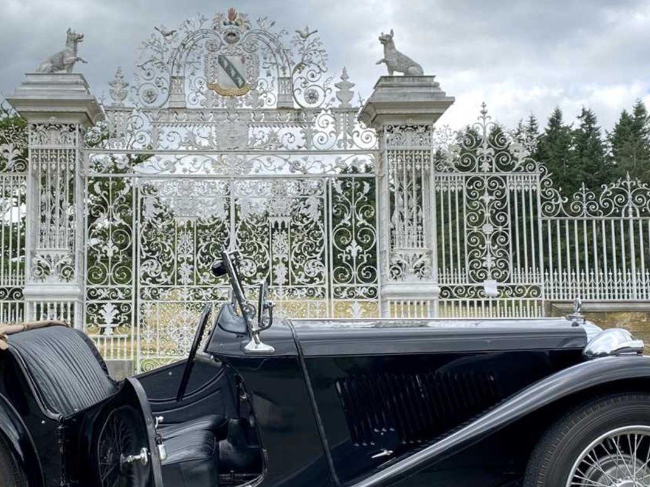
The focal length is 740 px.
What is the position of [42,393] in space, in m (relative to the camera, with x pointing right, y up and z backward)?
(-1.14, -0.60, -2.88)

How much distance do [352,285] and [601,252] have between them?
18.4ft

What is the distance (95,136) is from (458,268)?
6.43 m

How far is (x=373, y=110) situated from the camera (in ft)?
35.5

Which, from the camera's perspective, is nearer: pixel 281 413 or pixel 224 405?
pixel 281 413

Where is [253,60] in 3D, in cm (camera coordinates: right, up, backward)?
(-103, 258, -1061)

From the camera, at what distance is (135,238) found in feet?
33.3

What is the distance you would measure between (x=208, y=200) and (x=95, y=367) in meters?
6.65

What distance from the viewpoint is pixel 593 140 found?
41.4 metres

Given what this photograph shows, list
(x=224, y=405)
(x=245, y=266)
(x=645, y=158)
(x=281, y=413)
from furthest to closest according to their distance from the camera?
(x=645, y=158) → (x=245, y=266) → (x=224, y=405) → (x=281, y=413)

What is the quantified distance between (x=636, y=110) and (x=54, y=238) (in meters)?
51.4

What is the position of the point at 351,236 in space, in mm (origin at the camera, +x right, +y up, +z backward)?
(367, 95, -10781)

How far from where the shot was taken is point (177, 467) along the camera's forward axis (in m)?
2.87

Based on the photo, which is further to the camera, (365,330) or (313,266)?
(313,266)

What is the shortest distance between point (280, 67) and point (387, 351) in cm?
828

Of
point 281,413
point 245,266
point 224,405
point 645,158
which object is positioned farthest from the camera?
point 645,158

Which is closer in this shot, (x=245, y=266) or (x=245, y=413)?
(x=245, y=413)

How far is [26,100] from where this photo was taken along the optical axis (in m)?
9.96

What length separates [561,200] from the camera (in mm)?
11627

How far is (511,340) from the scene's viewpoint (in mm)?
3059

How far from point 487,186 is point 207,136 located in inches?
163

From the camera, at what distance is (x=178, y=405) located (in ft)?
12.3

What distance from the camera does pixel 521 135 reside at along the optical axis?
1147cm
